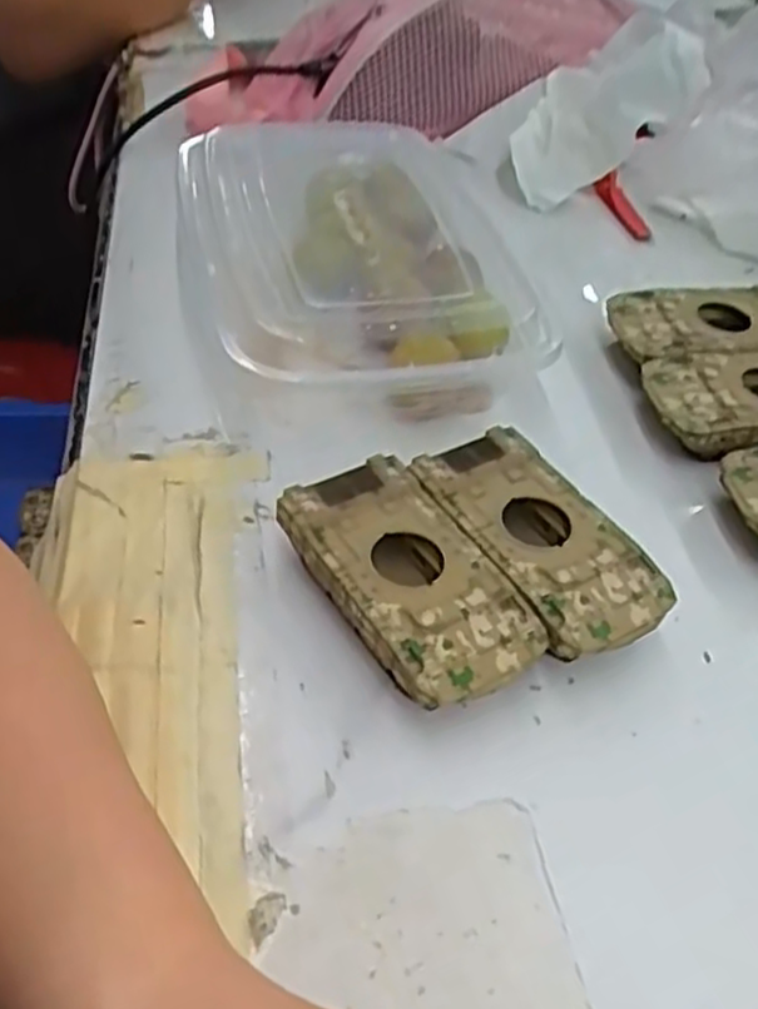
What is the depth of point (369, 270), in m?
0.390
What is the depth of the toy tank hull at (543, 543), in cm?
31.4
